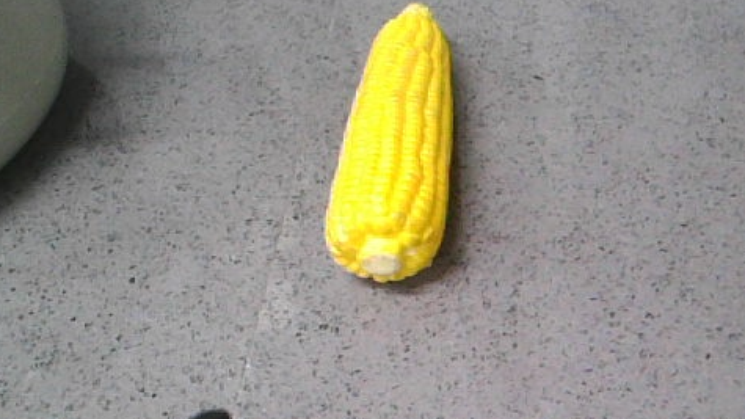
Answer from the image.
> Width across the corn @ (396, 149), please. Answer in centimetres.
5.1 centimetres
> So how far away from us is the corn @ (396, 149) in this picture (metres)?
0.330 metres
